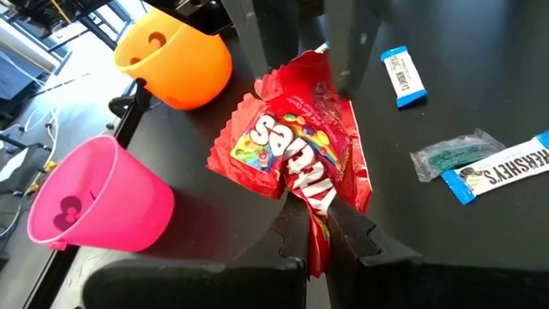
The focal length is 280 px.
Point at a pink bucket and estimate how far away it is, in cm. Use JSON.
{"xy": [104, 205], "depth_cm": 30.8}
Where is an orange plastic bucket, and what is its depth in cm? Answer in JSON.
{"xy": [168, 55], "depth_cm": 39.8}
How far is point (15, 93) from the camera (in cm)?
371.1
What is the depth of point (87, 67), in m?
3.574
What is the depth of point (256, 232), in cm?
32.9
